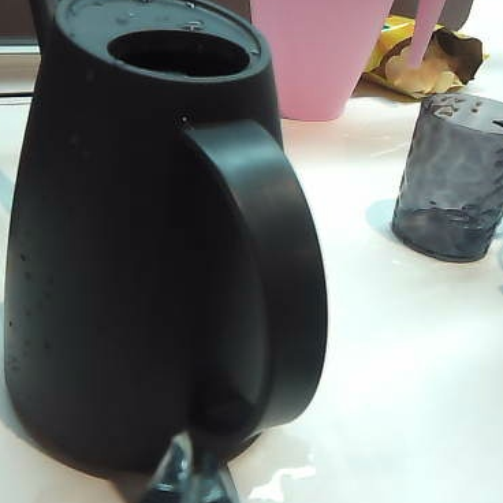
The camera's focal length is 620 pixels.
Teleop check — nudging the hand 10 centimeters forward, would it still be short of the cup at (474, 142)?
yep
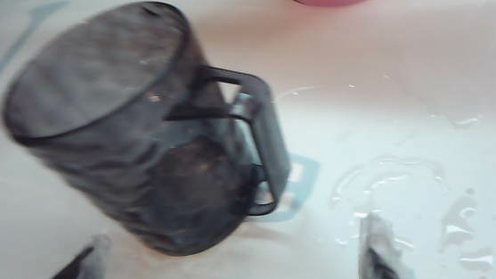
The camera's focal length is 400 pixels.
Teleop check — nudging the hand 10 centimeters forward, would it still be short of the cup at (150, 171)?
nope
